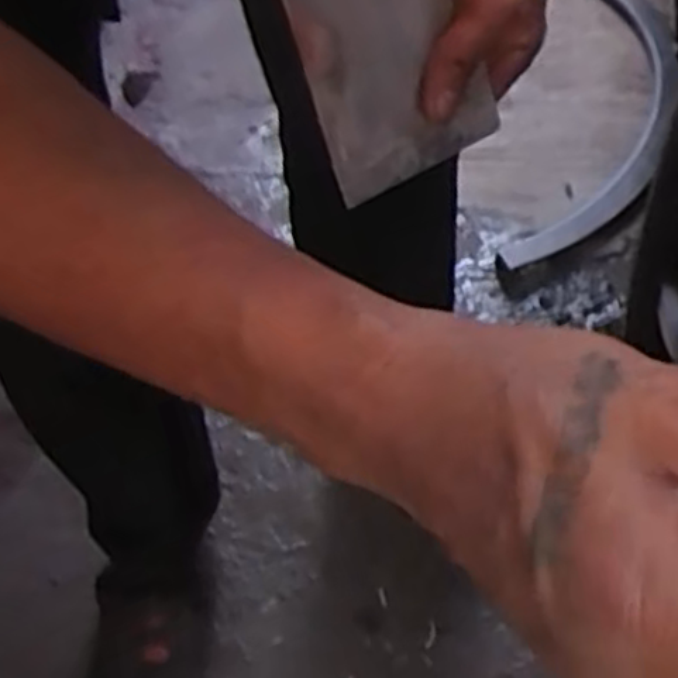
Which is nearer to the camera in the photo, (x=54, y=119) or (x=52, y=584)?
(x=54, y=119)

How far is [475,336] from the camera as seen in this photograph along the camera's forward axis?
22.6 cm

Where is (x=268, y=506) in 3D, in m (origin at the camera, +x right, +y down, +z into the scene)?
(-0.073, 0.175, 0.956)

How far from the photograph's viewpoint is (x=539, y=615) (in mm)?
194

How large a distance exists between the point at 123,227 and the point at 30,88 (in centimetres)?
6.6

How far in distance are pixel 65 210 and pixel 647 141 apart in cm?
110.2

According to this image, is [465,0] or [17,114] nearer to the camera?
[17,114]

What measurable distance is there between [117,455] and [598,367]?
60.8 cm

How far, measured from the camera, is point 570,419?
20.0 cm

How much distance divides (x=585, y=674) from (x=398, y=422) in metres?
0.073

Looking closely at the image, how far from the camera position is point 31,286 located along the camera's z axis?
270mm

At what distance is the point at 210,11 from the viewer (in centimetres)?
147.6

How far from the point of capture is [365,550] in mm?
914

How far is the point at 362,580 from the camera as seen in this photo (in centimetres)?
89.6

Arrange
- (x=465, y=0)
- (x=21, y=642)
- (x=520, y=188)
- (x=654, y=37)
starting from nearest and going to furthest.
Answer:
(x=465, y=0)
(x=21, y=642)
(x=520, y=188)
(x=654, y=37)

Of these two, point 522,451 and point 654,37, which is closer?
point 522,451

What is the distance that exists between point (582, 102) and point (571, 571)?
1.233 metres

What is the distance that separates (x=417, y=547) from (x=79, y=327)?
68.8 centimetres

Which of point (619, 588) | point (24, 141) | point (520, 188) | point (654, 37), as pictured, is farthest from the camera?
point (654, 37)

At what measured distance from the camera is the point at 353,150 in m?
0.467

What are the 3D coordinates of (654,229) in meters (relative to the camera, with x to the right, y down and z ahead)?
(0.264, -0.091, 0.791)

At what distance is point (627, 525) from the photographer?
0.602ft

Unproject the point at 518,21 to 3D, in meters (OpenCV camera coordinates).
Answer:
(0.083, -0.147, 0.447)
